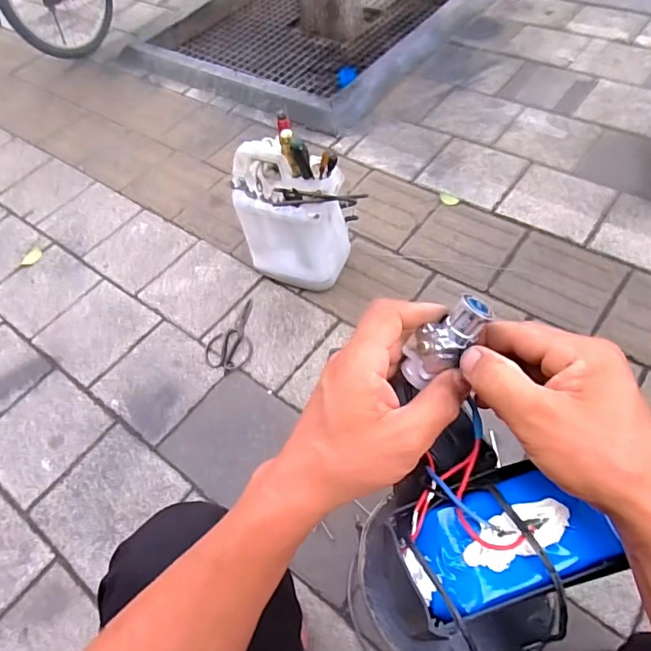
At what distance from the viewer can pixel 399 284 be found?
3.990 feet

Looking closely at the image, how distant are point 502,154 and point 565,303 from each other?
1.746 ft

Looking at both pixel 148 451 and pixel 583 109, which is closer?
pixel 148 451

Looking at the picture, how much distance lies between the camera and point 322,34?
2.00 m

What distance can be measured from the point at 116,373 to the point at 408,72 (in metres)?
1.38

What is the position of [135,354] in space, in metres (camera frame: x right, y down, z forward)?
(-0.456, 0.070, 1.177)

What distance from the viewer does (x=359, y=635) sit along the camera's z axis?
0.81m

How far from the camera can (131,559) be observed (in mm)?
418

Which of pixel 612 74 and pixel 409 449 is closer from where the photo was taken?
pixel 409 449

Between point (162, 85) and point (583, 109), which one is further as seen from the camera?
point (162, 85)

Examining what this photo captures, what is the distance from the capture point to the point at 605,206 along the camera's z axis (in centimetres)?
126.1

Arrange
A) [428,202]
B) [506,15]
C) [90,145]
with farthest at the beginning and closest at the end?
[506,15] > [90,145] > [428,202]

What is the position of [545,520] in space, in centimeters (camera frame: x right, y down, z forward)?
(14.6, 13.0, 32.6)

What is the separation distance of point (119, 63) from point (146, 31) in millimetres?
239

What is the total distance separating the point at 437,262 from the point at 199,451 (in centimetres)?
72.5

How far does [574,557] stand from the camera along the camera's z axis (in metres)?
0.32

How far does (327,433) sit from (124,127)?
172.9 cm

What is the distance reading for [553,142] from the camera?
141.9 centimetres

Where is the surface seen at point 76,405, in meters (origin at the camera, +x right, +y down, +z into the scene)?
(-0.565, 0.182, 1.113)

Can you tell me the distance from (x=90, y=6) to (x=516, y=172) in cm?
185.1

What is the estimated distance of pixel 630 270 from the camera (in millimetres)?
1134

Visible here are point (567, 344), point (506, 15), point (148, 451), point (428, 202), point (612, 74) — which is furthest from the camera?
point (506, 15)

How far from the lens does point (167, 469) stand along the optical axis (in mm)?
1008
